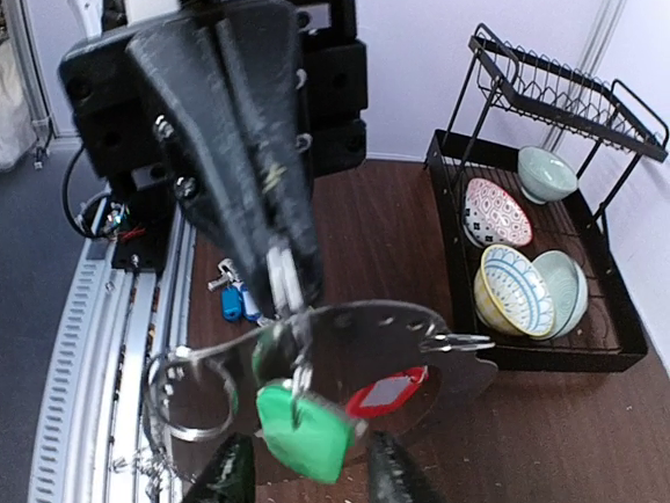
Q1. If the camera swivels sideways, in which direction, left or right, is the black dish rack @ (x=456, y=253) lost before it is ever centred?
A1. left

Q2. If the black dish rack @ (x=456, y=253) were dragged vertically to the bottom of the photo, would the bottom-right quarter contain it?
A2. yes

